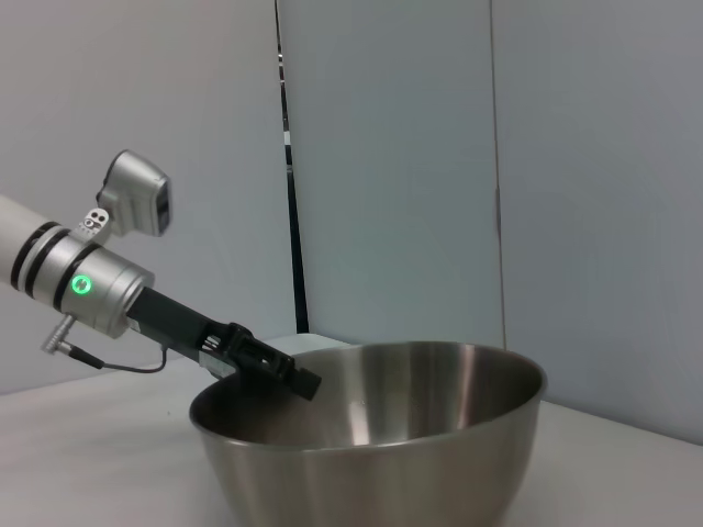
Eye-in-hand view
The point at (171, 381) is more remote from the camera than the point at (153, 496) by 295 mm.
